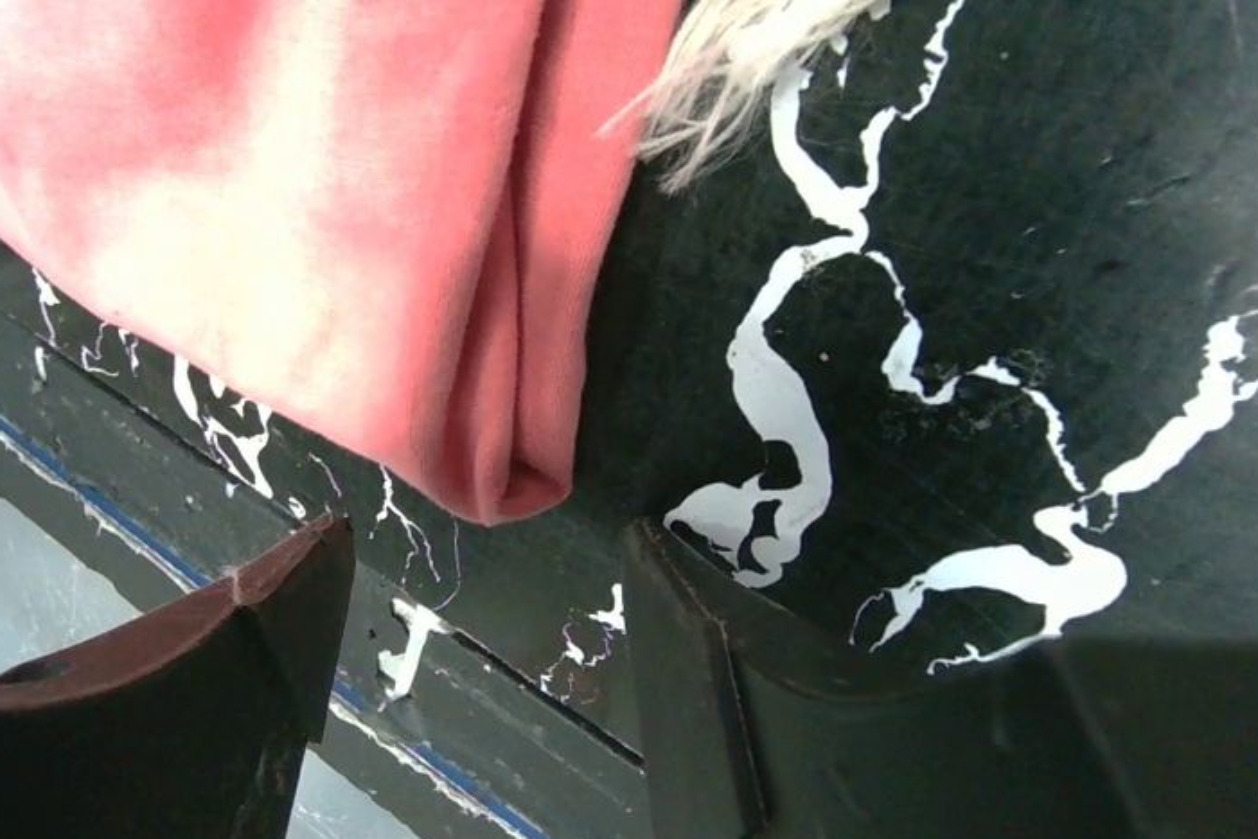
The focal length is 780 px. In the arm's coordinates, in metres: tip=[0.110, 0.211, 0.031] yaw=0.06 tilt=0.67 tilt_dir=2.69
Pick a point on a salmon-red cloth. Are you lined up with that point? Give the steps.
Salmon-red cloth: pixel (306, 180)
Going straight down, the gripper lands at: (481, 531)
Gap right in the image ~ -0.028 m
Gap up in the image ~ 0.063 m
Image right, in the arm's axes = (cos(yaw), sin(yaw)) = (cos(0.06), sin(0.06)) = (0.998, 0.060)
Image up, in the arm's axes = (-sin(yaw), cos(yaw)) = (-0.060, 0.998)
Move = gap right * image right + gap up * image up = -0.028 * (0.998, 0.060) + 0.063 * (-0.060, 0.998) = (-0.032, 0.061) m
New position = tip + move = (0.110, 0.211) + (-0.032, 0.061) = (0.078, 0.272) m
Length of the move = sqrt((-0.032)**2 + 0.061**2) = 0.069 m
Lined up (within 0.02 m)? 0.069 >= 0.02, so no
